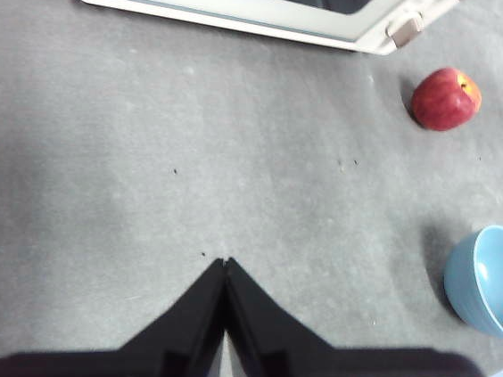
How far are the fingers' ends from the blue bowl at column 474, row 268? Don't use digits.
thirty-six centimetres
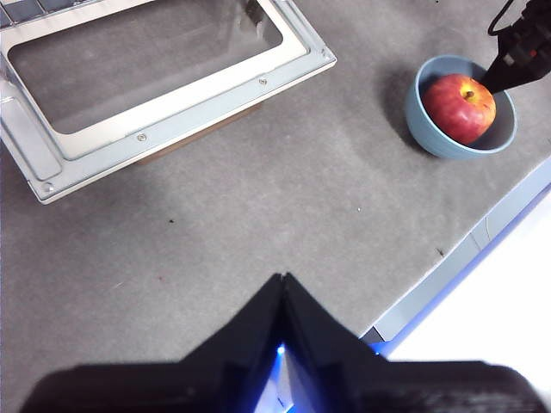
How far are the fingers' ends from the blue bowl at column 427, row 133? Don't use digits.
thirty-three centimetres
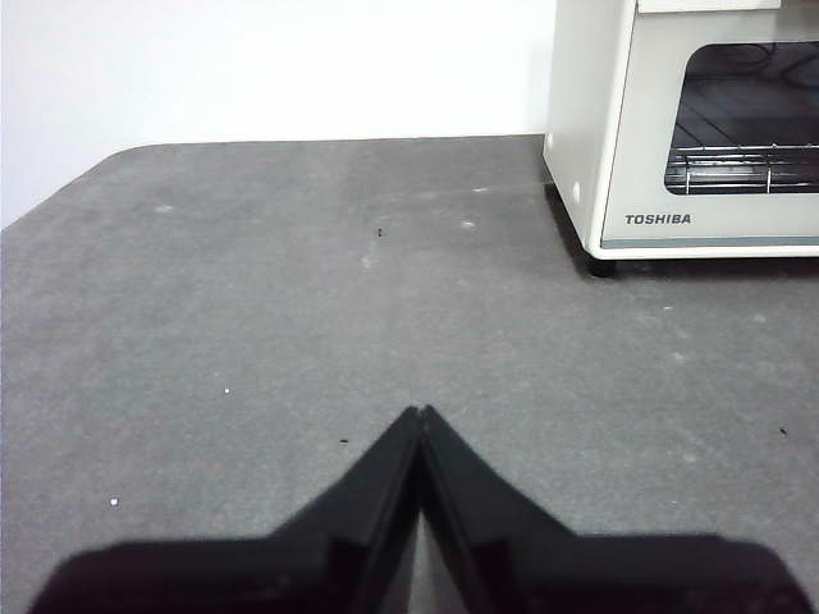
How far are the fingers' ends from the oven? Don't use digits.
thirty centimetres
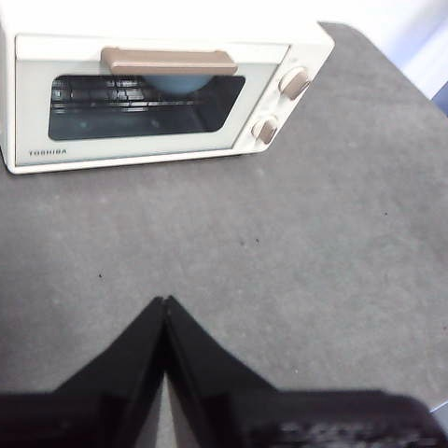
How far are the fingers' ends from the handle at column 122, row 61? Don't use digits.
twenty-nine centimetres
